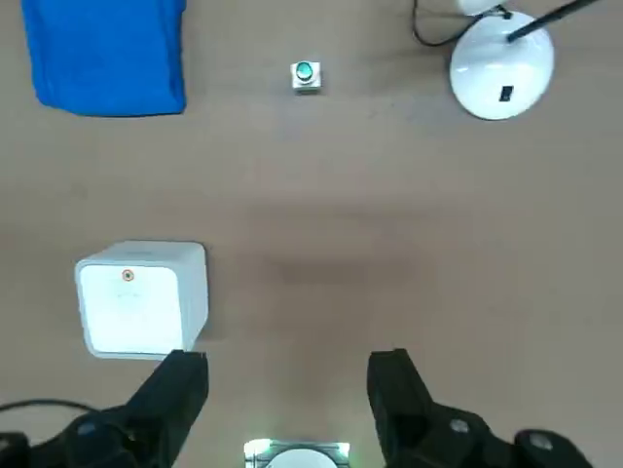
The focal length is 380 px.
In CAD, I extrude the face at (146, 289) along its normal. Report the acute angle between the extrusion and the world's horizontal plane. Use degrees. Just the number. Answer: 89
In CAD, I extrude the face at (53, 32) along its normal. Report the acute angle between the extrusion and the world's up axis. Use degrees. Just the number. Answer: 2
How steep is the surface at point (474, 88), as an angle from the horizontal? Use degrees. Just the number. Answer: 13
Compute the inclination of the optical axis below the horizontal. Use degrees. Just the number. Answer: 75
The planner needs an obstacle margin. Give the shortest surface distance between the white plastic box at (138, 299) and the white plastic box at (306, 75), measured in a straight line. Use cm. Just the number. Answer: 26.7
